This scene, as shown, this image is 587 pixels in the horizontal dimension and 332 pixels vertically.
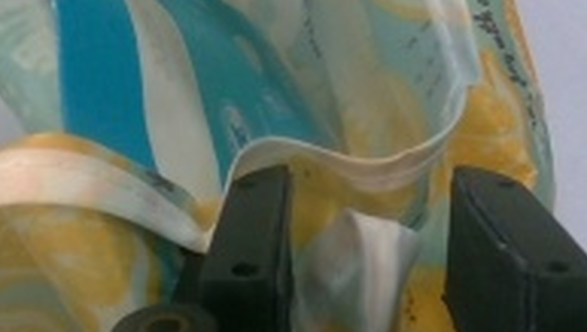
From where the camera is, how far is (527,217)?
0.09m

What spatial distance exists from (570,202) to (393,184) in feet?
0.79

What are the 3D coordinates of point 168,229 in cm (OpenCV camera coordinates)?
(-1.6, 0.9, 8.8)

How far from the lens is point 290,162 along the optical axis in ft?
0.37

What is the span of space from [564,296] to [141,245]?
5.2 cm

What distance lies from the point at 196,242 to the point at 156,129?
18mm

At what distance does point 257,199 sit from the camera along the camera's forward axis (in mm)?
93

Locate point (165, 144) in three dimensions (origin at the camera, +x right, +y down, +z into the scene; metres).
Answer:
(-0.018, -0.003, 0.095)

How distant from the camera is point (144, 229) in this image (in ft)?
0.29

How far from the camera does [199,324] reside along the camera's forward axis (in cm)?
6.9

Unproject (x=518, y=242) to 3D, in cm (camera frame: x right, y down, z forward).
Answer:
(2.8, 0.9, 8.0)

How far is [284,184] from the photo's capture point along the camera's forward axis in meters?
0.10

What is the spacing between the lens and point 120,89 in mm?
93

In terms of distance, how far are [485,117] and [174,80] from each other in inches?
2.85

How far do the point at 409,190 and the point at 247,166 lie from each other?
33 mm

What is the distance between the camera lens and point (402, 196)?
121mm

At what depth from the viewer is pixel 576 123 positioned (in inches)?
13.15
